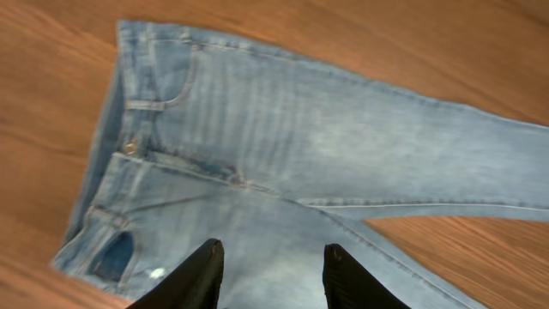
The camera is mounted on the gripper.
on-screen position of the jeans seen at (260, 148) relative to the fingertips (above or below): above
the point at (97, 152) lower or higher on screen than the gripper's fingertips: higher
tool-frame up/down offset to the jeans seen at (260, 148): 108 mm down
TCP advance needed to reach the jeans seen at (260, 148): 319 mm
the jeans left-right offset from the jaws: 23 mm left
